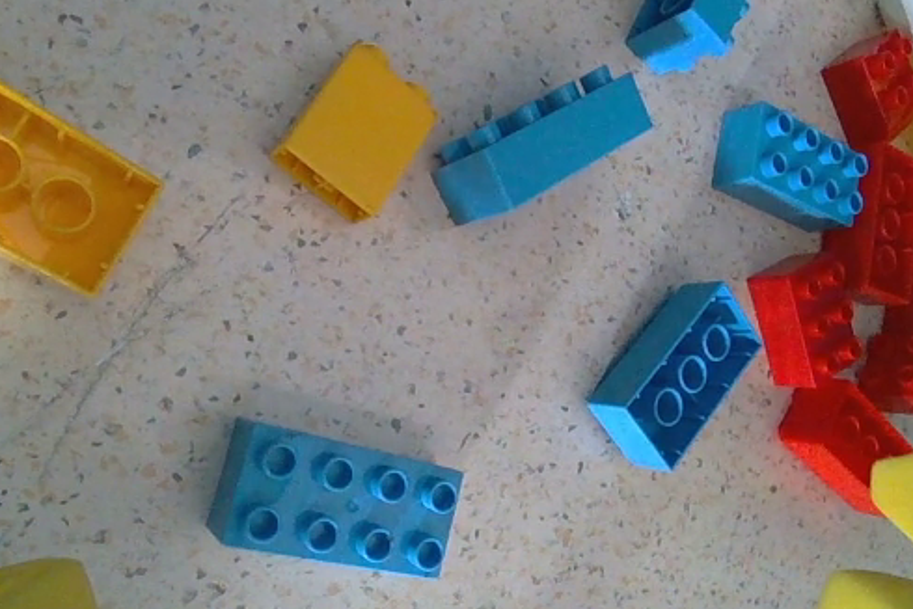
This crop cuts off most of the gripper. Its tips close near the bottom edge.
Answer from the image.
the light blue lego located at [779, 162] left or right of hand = right
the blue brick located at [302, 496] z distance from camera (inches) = 7.4
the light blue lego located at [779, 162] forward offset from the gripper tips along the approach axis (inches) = 8.2
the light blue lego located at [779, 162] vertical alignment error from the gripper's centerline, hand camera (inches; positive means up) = 0.3
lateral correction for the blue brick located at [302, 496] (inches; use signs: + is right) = -1.5
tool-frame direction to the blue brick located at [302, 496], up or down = down
